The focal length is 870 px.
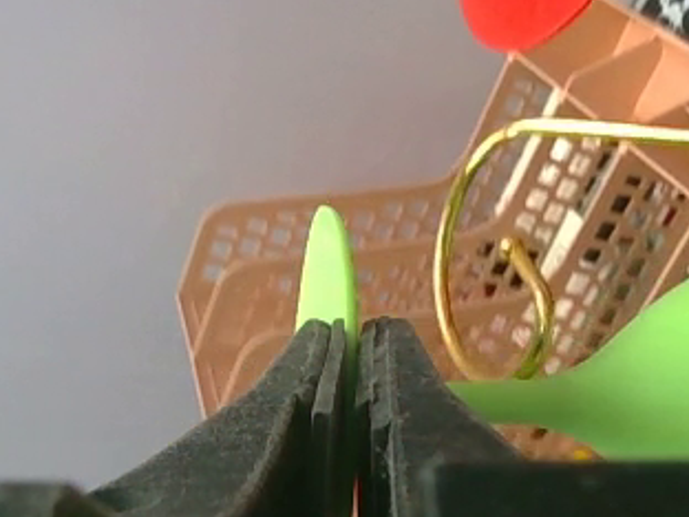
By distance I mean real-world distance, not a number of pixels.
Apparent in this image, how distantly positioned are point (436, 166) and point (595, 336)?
222mm

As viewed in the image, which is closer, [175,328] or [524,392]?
[524,392]

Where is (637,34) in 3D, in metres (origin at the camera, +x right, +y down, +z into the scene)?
(0.210, -0.161, 0.606)

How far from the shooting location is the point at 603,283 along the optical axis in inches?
22.45

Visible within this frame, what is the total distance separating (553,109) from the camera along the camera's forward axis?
0.613 metres

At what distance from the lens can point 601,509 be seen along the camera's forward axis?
0.109 ft

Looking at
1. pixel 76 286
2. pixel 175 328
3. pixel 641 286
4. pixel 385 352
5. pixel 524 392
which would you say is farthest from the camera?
pixel 175 328

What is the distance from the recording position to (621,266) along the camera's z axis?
1.853 ft

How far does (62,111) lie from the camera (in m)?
0.650

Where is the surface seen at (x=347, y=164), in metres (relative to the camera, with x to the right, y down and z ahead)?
(0.004, -0.079, 0.728)

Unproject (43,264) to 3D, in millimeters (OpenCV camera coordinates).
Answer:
(-247, 4, 731)

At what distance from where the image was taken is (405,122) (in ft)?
2.336

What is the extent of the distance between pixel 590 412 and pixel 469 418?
9.1 cm

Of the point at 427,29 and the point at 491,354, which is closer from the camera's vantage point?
the point at 491,354

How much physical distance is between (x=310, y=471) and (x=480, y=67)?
2.059 ft

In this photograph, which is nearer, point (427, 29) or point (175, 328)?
point (427, 29)

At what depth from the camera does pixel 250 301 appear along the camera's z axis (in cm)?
59.8

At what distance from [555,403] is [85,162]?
1.863ft

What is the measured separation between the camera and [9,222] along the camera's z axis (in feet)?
2.294

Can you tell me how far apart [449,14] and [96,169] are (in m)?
0.298

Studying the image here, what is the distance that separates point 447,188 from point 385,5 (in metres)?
0.150

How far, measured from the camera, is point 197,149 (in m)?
0.692

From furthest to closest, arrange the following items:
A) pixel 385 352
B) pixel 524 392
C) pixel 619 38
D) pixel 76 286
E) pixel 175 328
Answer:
pixel 175 328 > pixel 76 286 > pixel 619 38 > pixel 524 392 > pixel 385 352
